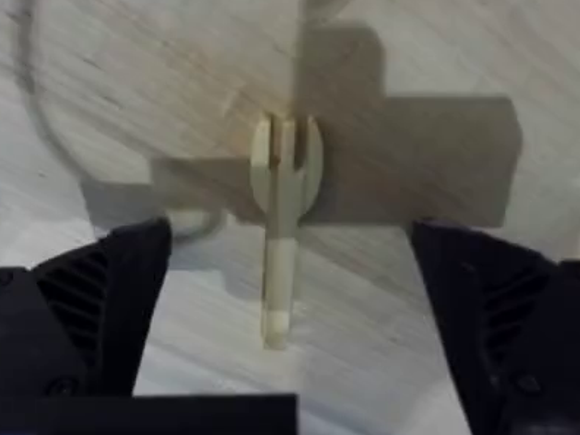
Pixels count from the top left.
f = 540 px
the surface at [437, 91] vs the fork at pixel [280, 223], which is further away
The fork at pixel [280, 223] is deeper.
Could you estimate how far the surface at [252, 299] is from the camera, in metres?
0.228 m.
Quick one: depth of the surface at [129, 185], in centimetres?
Around 19.5 cm.
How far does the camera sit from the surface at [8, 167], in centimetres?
The depth is 19.2 cm.
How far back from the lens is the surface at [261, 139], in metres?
It's about 0.179 m away.
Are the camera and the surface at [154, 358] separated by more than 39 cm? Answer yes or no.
no
